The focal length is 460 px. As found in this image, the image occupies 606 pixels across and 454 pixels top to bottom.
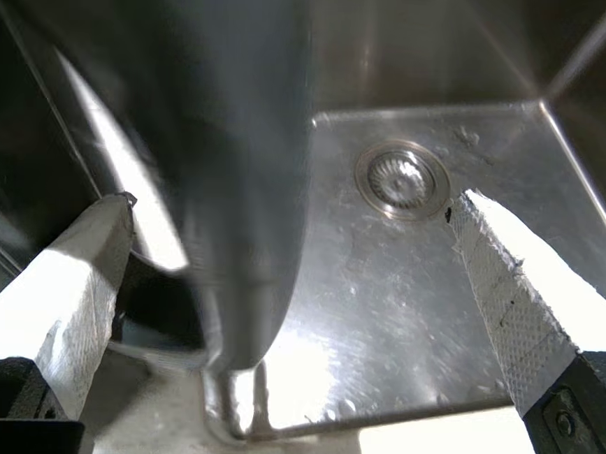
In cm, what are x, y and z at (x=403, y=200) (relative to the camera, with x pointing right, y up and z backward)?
(11.9, 3.1, -56.7)

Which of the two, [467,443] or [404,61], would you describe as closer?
[467,443]

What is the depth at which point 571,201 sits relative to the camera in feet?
1.991

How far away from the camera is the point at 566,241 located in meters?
0.579

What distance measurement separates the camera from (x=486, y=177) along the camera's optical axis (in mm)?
605

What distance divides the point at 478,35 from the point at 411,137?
0.136 m

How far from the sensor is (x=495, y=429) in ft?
0.770

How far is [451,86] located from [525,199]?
0.170m

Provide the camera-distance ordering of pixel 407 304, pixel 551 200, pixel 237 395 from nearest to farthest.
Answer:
pixel 237 395 → pixel 407 304 → pixel 551 200

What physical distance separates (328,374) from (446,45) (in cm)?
39.7

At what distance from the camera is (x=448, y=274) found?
0.530 metres

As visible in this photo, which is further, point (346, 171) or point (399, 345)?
point (346, 171)

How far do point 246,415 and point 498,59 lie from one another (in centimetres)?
51.0

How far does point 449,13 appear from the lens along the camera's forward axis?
515 mm

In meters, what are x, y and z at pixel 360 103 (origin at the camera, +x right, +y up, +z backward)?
(0.073, 0.161, -0.608)

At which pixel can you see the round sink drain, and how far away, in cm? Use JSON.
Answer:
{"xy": [404, 179], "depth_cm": 58.1}

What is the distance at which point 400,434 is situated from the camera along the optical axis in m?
0.229

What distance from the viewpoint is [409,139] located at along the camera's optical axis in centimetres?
61.2

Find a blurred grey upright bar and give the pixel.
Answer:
[241, 185]
